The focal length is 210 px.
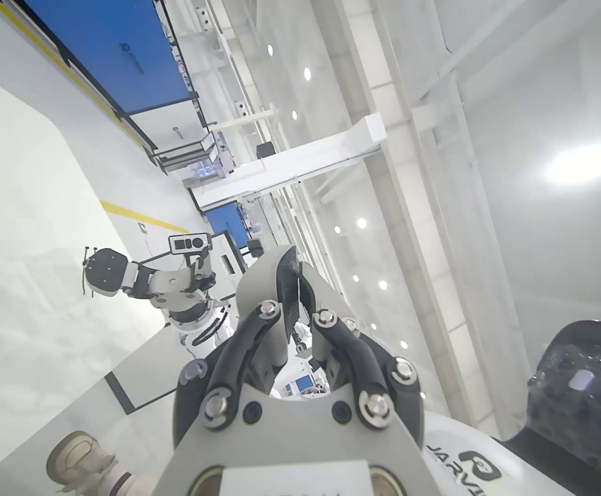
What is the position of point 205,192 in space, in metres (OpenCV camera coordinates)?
(-1.315, -0.867, 3.212)

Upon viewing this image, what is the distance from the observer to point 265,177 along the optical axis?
315.4 cm

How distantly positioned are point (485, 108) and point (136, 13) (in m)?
2.928

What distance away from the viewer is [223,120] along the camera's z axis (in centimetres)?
389.2

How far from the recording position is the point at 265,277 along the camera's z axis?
0.103 meters

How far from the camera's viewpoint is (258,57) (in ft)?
13.281

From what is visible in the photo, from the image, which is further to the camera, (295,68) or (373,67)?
(295,68)

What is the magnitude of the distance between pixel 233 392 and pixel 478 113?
3.072 m

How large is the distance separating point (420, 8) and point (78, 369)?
3.712m

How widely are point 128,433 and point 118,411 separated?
0.136 meters

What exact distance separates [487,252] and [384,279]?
4.949ft

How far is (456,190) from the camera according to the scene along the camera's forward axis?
2487 mm

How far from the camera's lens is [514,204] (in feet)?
6.730

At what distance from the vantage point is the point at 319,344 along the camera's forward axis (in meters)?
0.085

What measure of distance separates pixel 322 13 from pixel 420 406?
439.6 cm

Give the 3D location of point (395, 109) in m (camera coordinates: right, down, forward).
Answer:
(1.350, -1.815, 2.708)

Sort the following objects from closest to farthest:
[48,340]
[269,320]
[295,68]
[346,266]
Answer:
[269,320]
[48,340]
[295,68]
[346,266]

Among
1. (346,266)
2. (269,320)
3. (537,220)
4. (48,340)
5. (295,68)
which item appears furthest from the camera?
(346,266)

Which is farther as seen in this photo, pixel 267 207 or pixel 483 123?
pixel 267 207

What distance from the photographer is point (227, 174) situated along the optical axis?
124.77 inches

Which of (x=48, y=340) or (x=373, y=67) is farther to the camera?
(x=373, y=67)

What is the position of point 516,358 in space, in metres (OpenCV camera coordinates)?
(2.755, 1.332, 2.549)

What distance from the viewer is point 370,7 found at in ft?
8.594
